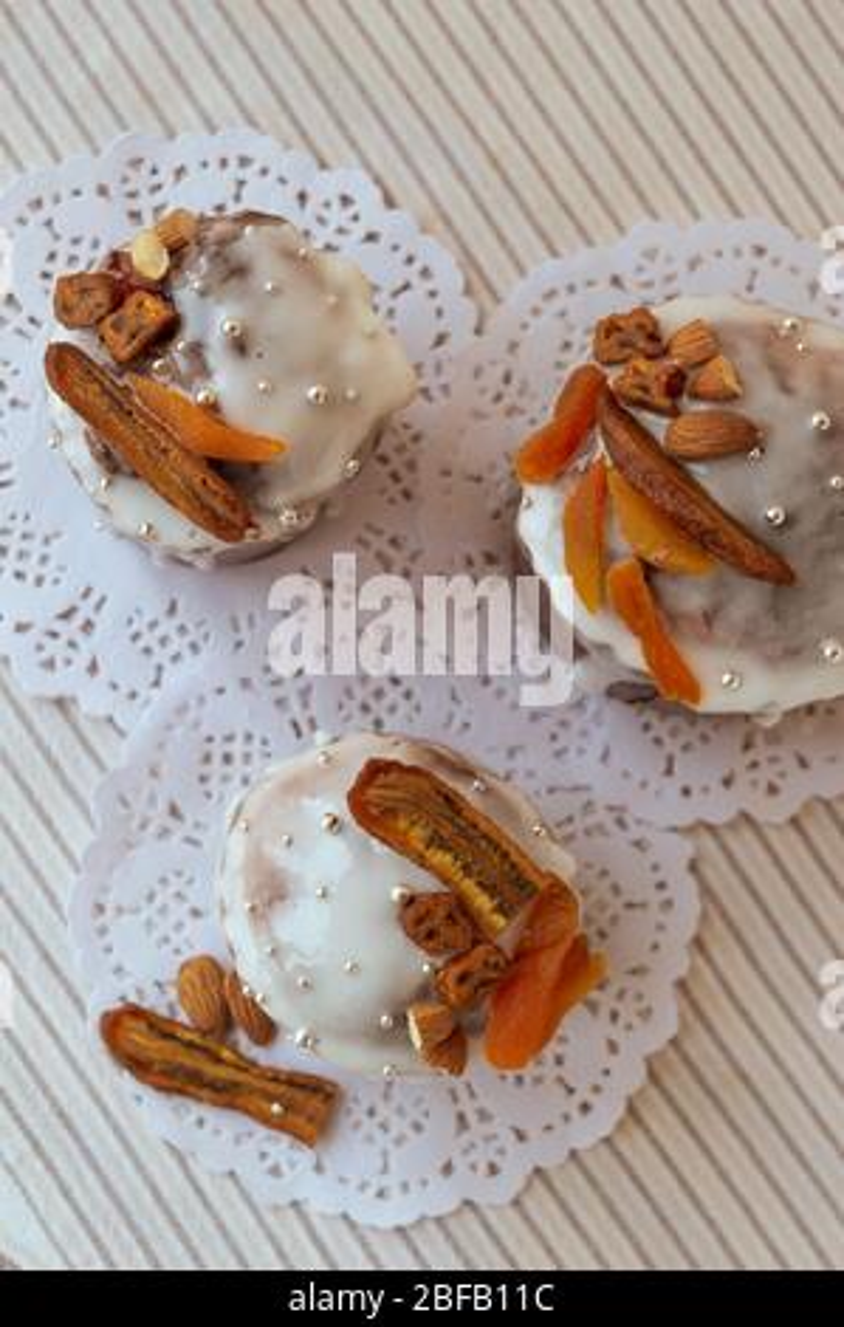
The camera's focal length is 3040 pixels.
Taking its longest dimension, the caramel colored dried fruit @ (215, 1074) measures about 2.5 inches.
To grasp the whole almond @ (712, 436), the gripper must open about 0.4 inches.
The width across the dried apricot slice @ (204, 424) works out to 0.4 inches.
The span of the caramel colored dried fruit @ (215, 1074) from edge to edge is 0.6 inches.
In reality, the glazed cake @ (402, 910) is 3.7 inches wide.
